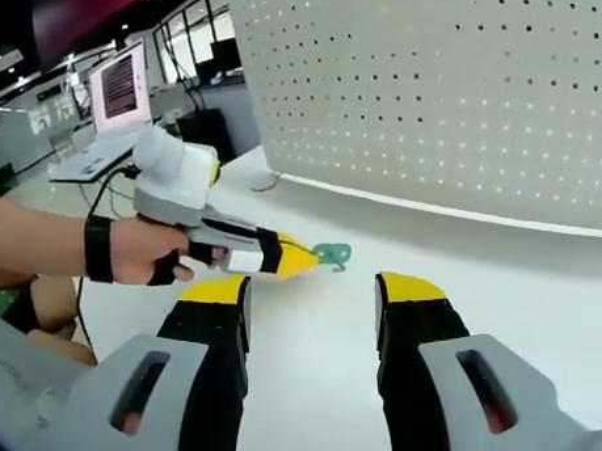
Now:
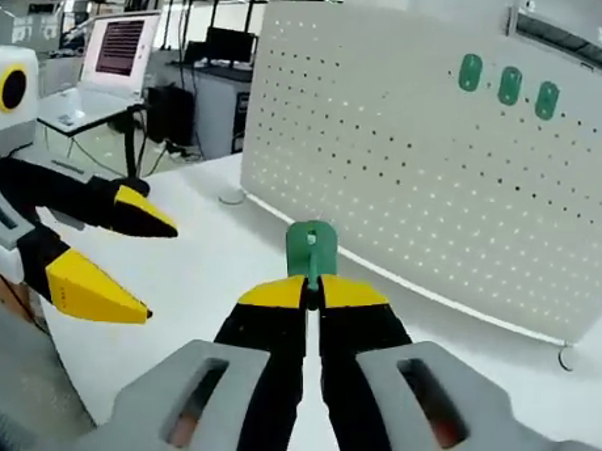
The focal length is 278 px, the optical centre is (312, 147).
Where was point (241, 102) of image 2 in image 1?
hidden
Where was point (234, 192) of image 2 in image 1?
[264, 177]
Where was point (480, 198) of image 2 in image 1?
[515, 84]
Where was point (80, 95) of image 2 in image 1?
[101, 145]
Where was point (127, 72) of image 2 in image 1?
[134, 106]
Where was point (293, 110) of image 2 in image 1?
[286, 70]
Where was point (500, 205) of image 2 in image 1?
[540, 84]
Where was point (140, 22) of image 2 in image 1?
[129, 57]
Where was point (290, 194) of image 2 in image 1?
[318, 157]
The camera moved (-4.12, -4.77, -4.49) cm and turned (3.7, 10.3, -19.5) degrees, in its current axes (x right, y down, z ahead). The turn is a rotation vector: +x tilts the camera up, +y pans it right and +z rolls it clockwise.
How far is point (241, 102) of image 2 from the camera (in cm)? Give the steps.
Same point in image 1: hidden, so can't triangulate
Depth by eye ≈ 217.9 cm
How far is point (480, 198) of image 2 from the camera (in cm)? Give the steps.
Same point in image 1: (515, 84)
Lens distortion: too large to triangulate
Depth by eye ≈ 29.7 cm
